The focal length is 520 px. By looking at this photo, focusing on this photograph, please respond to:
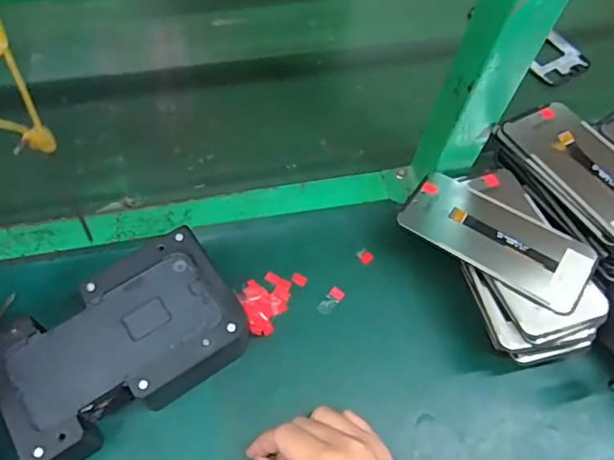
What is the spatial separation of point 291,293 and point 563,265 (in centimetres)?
23.5

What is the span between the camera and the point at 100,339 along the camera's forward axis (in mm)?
410

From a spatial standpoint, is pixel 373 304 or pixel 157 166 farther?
pixel 157 166

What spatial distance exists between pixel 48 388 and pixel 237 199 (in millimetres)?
248

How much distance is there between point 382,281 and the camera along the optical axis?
505 millimetres

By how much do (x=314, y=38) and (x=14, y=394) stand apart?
21.05 inches

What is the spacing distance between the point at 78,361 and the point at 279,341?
0.170 meters

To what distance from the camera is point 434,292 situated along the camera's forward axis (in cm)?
49.9

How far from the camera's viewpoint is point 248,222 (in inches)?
20.52

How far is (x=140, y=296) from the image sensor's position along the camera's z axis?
432 millimetres

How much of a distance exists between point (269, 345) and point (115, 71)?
0.414 metres

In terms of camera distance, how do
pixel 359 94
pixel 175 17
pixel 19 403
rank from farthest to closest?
1. pixel 175 17
2. pixel 359 94
3. pixel 19 403

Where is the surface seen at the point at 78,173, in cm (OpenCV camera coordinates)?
(-25.3, -6.3, 56.0)

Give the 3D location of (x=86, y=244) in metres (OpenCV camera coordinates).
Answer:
(-0.220, 0.014, 0.508)

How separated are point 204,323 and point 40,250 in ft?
0.669

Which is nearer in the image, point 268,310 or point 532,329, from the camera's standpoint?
point 532,329

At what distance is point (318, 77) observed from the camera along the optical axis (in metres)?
0.639

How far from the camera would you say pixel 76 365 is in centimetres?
39.8

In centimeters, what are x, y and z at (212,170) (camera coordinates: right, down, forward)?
(-10.6, -6.6, 57.0)

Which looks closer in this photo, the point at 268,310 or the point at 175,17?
the point at 268,310

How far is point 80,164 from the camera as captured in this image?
0.562m

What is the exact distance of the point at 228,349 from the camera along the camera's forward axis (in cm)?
42.2

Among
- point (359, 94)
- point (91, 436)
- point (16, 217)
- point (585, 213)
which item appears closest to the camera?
point (91, 436)
